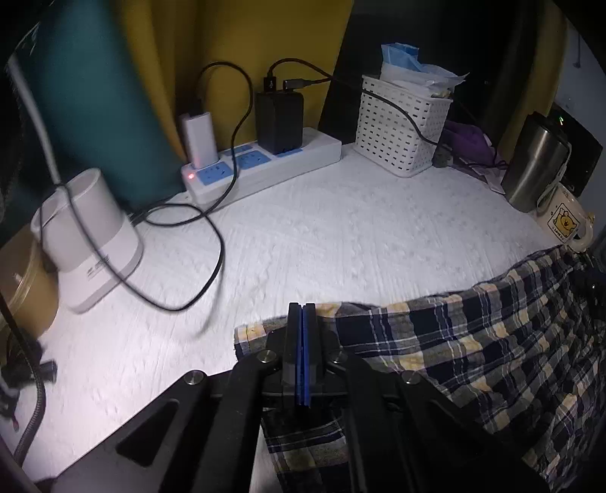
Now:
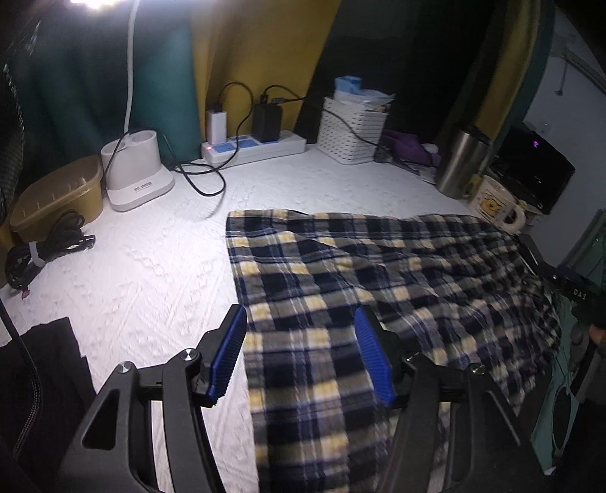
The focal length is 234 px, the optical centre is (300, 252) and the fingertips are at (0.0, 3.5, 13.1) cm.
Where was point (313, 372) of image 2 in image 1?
out of view
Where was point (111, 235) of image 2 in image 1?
[72, 360]
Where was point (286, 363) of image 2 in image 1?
out of view
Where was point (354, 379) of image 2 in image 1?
out of view
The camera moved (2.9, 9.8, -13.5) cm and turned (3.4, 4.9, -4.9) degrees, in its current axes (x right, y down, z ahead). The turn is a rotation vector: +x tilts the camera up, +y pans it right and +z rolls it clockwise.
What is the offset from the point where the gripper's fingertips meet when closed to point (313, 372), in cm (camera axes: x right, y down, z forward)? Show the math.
Match in image 1: out of view, so can't triangulate
Depth ≈ 14.5 cm
Right of the camera ≈ 0.9 cm
Down from the camera ≈ 8.3 cm
From the fingertips = (right, down, depth) − fingertips = (0.9, 8.3, 14.5) − (0.0, 3.5, 13.1) = (0.9, 4.8, 1.4) cm
Between the fingers? no
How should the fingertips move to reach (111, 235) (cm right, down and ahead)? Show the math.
Match in image 1: (72, 360)
Lens distortion: too large to triangulate
Depth ≈ 21.7 cm
Right of the camera ≈ -23.3 cm
Down from the camera ≈ -2.1 cm
From the fingertips = (right, down, depth) − fingertips = (-23.3, -2.1, 21.7) − (0.0, 3.5, 13.1) = (-23.3, -5.6, 8.6) cm
Between the fingers? no
